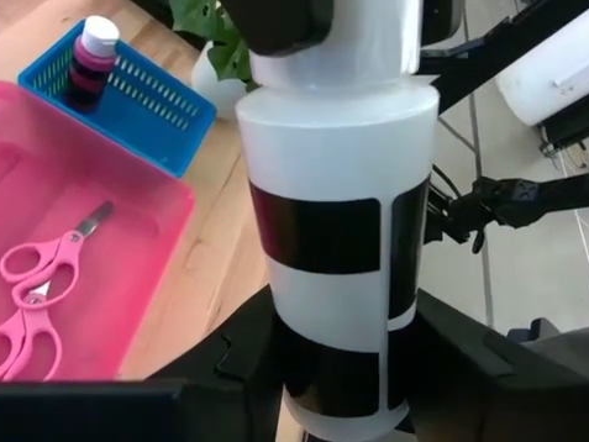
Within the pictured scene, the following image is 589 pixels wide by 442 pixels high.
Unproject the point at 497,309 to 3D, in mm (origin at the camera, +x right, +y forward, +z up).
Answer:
(1237, 2398, -539)

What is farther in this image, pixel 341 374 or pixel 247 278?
pixel 247 278

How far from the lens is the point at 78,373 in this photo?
32.3 cm

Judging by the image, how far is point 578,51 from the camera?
355.7 cm

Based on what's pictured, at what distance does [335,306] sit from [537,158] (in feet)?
15.19

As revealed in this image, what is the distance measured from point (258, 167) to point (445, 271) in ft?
7.72

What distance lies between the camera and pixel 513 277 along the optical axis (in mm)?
2696

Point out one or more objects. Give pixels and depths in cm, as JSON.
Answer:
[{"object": "blue basket", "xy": [157, 104], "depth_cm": 45.3}, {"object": "white paint bottle", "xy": [336, 233], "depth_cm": 6.4}]

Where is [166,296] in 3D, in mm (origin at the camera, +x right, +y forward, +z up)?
(-126, 394, -75)

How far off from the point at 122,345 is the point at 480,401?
0.35 metres

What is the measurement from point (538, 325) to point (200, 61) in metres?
1.45

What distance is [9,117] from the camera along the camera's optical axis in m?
0.35

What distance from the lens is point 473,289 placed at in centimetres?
233.3

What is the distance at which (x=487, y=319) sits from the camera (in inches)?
90.19

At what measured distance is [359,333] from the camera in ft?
0.24

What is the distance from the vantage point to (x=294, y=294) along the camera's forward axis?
74 millimetres

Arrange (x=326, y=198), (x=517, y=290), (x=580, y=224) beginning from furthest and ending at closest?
(x=580, y=224)
(x=517, y=290)
(x=326, y=198)

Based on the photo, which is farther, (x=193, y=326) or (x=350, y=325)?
(x=193, y=326)
